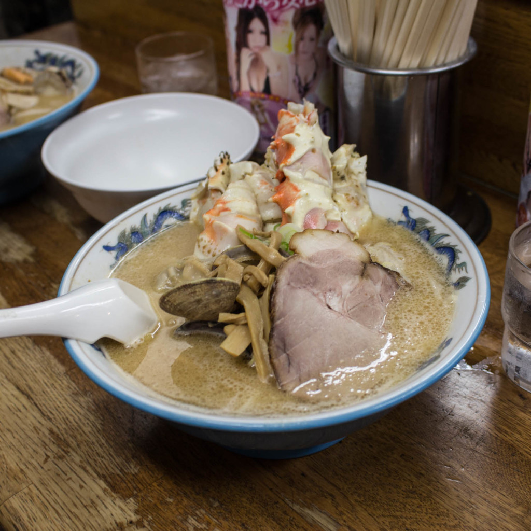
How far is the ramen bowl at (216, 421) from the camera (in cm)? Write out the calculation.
Opposite edges: (58, 292), (489, 284)
Physical size ≈ 20.1 cm
Size in pixels = √((489 - 58)² + (292 - 284)²) = 431 px
Focal length ≈ 760 px
Depth = focal length × physical size / size in pixels = 760 × 20.1 / 431 = 35.4 cm
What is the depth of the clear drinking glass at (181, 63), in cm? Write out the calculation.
Opposite edges: (136, 62), (215, 62)
Physical size ≈ 7.2 cm
Size in pixels = 215 - 136 = 79 px
Depth = focal length × physical size / size in pixels = 760 × 7.2 / 79 = 69.3 cm
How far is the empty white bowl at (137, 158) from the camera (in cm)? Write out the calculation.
Opposite edges: (60, 182), (235, 103)
Physical size ≈ 15.1 cm
Size in pixels = √((235 - 60)² + (182 - 103)²) = 192 px
Depth = focal length × physical size / size in pixels = 760 × 15.1 / 192 = 59.8 cm
